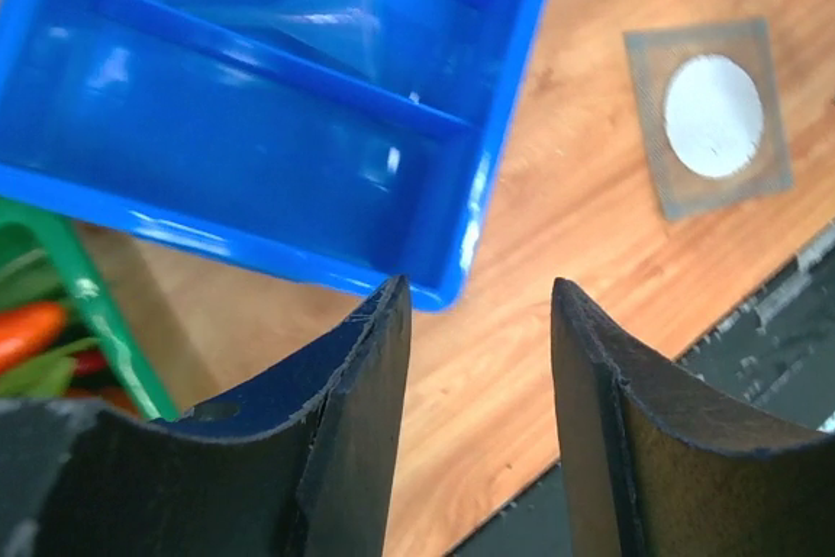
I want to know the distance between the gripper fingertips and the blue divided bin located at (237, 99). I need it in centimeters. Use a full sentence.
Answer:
From the end effector fingertips to the blue divided bin located at (237, 99) it is 22.8 centimeters.
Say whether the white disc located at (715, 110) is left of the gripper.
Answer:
No.
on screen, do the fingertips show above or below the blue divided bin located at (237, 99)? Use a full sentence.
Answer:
The fingertips appear below the blue divided bin located at (237, 99) in the 2D image.
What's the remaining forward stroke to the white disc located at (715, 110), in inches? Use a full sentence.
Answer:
To be level with the white disc located at (715, 110), the gripper must still advance 9.9 inches.
